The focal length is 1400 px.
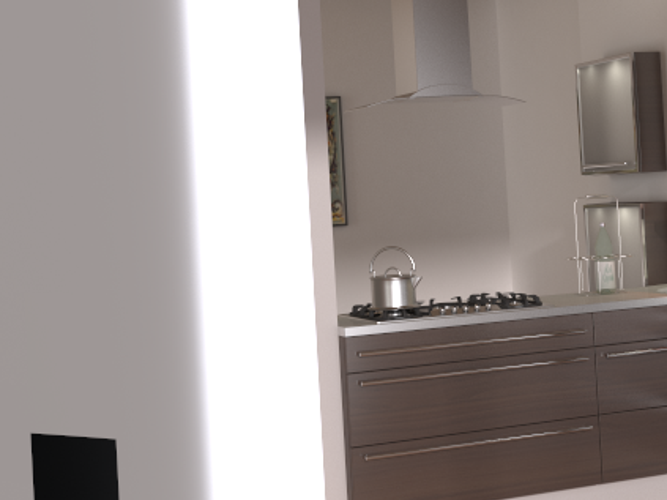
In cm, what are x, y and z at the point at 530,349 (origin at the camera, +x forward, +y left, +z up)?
(575, -81, -41)

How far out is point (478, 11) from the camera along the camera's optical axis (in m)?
8.92

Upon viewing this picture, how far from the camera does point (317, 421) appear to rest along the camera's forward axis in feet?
6.44

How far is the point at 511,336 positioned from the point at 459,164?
333cm

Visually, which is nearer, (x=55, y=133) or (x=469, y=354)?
(x=55, y=133)

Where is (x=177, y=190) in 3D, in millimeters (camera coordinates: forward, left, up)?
(1863, 204, 80)

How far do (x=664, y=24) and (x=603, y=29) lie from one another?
0.62 meters

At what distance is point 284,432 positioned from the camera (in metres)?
1.95

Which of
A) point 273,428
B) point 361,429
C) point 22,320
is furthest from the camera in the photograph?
point 361,429

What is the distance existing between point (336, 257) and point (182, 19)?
22.4 ft

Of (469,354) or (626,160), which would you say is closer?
(469,354)

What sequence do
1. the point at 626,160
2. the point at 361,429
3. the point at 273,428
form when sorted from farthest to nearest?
1. the point at 626,160
2. the point at 361,429
3. the point at 273,428

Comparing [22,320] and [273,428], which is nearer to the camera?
[22,320]

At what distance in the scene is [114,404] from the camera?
1.84 m

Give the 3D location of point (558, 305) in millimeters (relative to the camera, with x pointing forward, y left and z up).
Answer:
(5884, -954, -234)

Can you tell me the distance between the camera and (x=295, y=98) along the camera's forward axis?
6.37 feet

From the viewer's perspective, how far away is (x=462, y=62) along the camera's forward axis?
5.80m

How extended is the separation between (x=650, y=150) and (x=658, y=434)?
5.13 ft

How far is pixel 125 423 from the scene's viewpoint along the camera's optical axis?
185cm

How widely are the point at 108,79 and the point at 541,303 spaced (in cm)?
422

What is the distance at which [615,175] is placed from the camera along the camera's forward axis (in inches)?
289

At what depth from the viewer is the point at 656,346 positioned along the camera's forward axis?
5.94 metres

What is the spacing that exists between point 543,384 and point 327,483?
98cm
